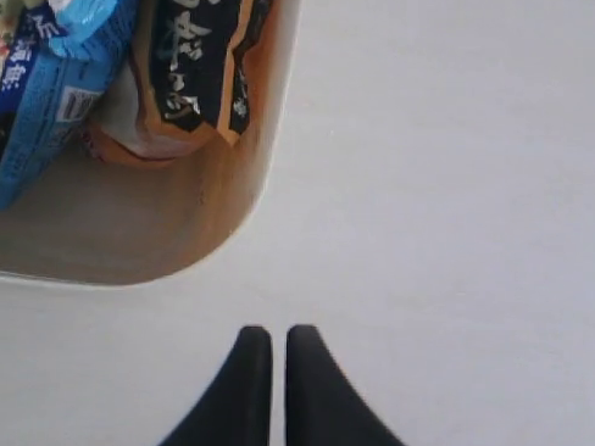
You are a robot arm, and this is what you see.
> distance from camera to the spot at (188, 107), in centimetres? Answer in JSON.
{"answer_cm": 25.0}
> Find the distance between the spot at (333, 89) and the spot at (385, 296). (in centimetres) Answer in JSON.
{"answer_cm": 13.8}
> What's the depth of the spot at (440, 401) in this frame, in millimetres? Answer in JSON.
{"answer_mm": 367}
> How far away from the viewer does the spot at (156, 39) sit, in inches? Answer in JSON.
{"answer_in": 10.2}
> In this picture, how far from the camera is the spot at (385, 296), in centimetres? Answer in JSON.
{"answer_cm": 37.3}
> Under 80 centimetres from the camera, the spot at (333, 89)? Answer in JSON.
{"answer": true}
